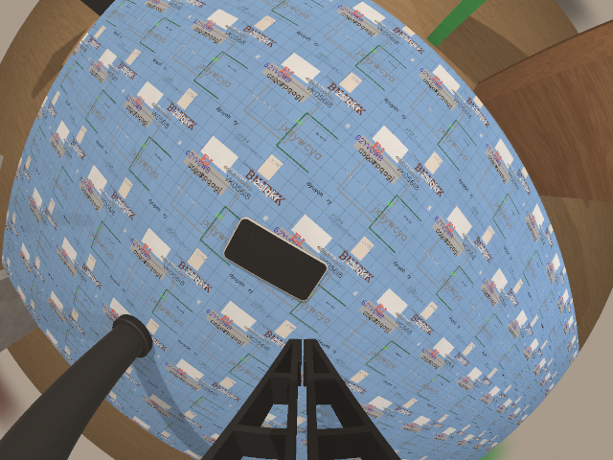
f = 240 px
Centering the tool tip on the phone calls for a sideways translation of 4 cm left.
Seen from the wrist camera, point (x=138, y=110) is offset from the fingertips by 27 cm left.
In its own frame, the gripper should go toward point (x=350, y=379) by 8 cm right and 27 cm down.
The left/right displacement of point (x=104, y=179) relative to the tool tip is 34 cm left.
